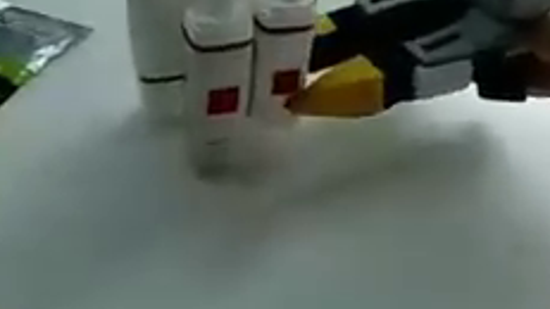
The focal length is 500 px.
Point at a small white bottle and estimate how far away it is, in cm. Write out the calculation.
Location: (217, 20)
Opposite edges: (186, 58), (251, 58)
Size in the image = 251 - 186 = 65 px
Physical size ≈ 2.9 cm
Depth = focal length × physical size / size in the image = 500 × 2.9 / 65 = 22.3 cm
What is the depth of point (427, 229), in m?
0.26
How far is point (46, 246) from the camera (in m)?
0.21
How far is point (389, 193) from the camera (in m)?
0.27
